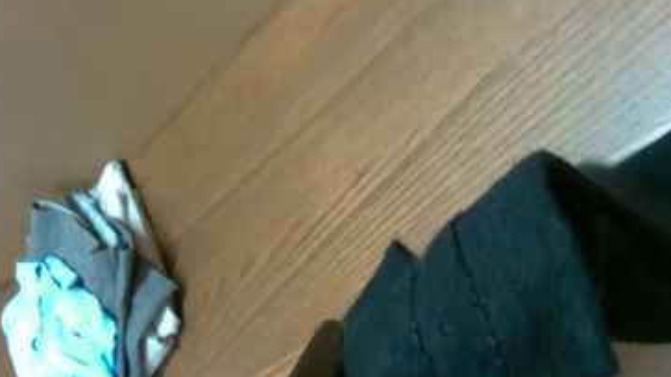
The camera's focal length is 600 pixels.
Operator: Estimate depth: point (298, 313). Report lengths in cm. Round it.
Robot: Its depth is about 64cm.
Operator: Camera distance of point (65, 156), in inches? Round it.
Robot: Its depth is about 32in.
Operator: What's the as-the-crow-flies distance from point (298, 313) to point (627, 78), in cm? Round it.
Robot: approx 39cm
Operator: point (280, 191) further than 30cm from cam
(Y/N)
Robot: Y
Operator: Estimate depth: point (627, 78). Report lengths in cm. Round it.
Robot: It's 45cm away.
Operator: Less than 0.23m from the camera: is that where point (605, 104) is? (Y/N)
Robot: N
